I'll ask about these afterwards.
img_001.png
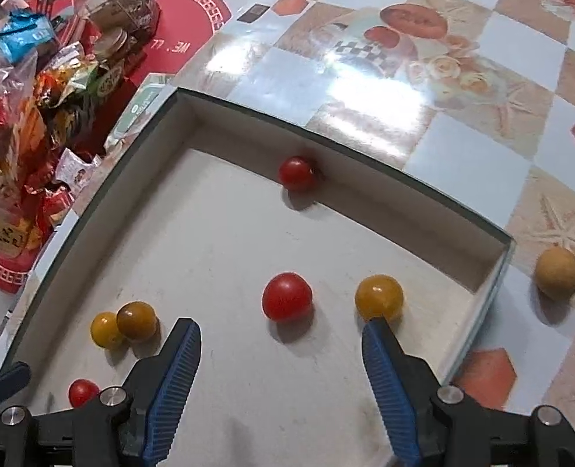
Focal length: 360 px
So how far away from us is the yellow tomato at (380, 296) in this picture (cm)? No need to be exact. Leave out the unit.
15
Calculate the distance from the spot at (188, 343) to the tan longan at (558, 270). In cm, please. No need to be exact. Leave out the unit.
16
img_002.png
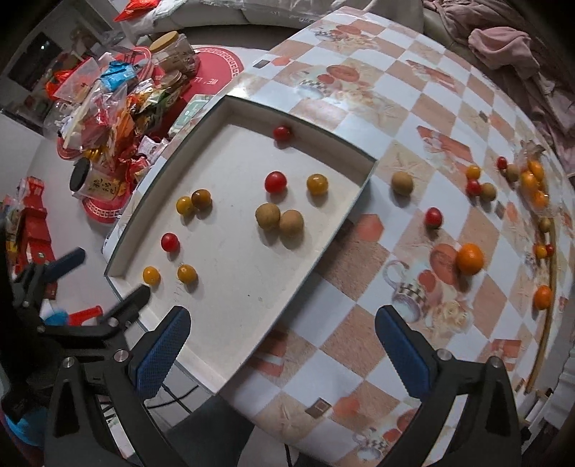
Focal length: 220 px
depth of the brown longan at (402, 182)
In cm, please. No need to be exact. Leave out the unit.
20
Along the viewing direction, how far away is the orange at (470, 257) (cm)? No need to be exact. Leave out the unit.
17
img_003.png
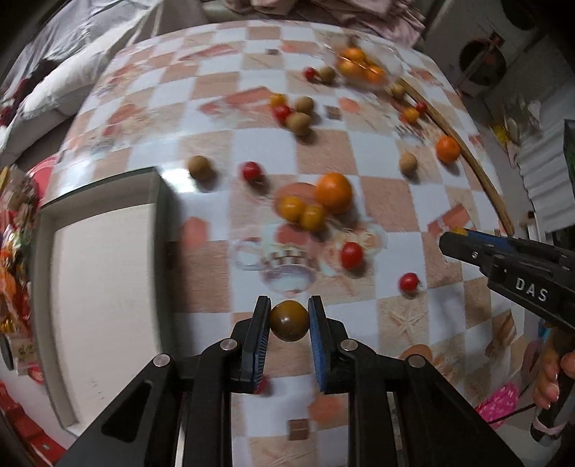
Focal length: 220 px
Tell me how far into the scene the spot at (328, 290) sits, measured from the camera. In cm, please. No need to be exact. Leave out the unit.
19
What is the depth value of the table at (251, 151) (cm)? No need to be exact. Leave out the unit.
22
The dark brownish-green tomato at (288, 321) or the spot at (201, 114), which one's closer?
dark brownish-green tomato at (288, 321)
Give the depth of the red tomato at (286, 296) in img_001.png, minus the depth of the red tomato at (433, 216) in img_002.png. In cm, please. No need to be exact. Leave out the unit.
-3
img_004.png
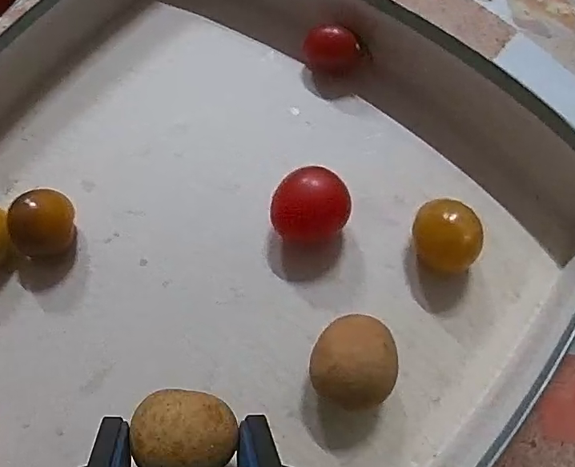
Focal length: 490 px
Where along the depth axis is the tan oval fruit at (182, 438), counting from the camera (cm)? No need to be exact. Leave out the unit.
10
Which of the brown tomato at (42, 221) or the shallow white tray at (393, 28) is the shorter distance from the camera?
brown tomato
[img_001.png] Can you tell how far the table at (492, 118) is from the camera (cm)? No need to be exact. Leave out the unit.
19
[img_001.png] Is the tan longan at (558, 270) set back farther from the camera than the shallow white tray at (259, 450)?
Nope
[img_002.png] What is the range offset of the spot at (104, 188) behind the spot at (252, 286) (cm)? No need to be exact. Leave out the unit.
22
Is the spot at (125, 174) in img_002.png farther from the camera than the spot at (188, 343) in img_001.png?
Yep
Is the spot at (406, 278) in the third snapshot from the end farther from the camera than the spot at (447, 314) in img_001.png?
Yep
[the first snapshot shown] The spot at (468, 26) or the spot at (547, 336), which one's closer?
spot at (547, 336)
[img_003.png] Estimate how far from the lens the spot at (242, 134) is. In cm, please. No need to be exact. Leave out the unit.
22
